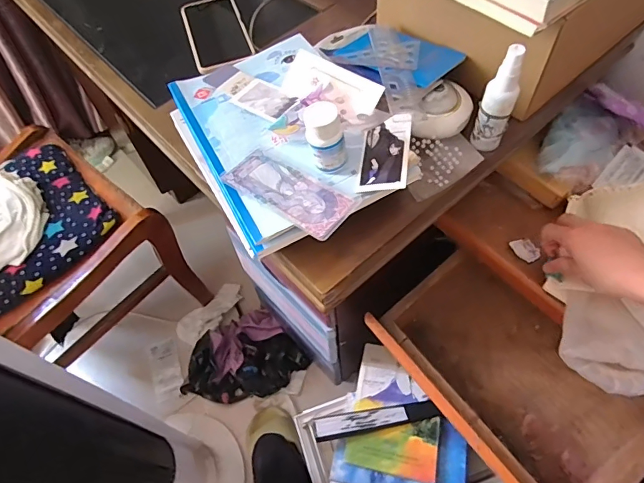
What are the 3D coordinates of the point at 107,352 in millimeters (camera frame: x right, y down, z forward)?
(-590, 303, 1189)

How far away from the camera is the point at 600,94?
1.937 feet

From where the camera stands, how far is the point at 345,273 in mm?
413

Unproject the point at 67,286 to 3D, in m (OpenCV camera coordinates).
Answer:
(-0.498, 0.087, 0.848)

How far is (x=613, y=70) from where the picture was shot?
0.67m

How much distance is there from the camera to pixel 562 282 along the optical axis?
0.54m

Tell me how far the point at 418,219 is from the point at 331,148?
0.406ft

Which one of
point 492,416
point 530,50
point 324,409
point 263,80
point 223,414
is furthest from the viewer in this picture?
point 223,414

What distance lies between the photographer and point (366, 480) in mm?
722

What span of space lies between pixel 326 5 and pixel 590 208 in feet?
1.59

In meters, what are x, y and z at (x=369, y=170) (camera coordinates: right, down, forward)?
(0.045, -0.069, 0.422)

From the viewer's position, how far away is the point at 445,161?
0.47 metres

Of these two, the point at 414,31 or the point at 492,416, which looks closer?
the point at 414,31

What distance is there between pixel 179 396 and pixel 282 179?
0.90 metres

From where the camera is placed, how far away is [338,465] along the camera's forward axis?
28.86 inches

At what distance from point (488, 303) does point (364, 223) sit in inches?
13.99

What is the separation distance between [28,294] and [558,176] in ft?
3.05

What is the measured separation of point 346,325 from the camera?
3.242 feet

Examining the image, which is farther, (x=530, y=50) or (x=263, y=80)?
(x=263, y=80)

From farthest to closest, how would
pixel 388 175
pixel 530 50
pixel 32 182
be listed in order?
pixel 32 182 > pixel 530 50 > pixel 388 175

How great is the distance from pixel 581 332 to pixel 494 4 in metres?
0.36

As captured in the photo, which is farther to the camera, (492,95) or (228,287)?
(228,287)

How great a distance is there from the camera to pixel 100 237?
876 millimetres
